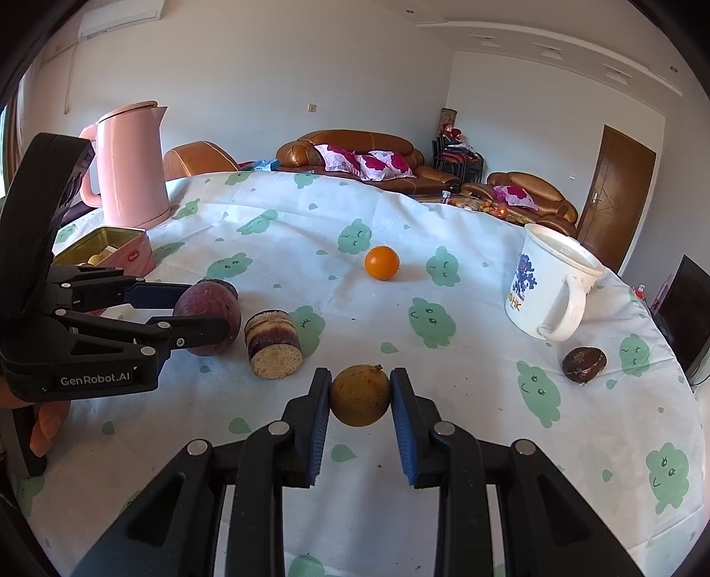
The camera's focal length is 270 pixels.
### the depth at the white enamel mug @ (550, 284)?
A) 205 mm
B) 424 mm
A

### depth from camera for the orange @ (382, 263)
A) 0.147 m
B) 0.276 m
B

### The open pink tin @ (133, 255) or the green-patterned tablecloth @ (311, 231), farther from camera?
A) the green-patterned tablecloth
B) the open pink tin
A

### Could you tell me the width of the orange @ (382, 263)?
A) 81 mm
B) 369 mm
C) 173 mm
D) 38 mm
D

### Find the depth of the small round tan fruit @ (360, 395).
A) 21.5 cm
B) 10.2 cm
B

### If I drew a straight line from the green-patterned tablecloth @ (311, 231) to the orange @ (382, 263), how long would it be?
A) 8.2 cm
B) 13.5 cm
B

